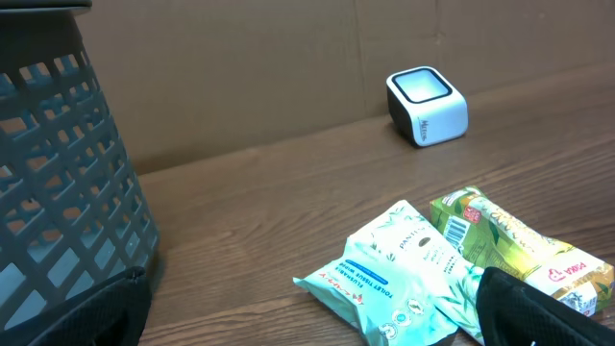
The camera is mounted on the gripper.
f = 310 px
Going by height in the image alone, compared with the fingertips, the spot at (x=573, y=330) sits lower.
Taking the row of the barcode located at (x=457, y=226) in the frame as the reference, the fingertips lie below it.
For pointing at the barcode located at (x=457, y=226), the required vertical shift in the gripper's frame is down.
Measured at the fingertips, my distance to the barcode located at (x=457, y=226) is 9 inches.
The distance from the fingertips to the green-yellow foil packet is 9 inches.
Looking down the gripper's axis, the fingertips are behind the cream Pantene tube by 7 inches.
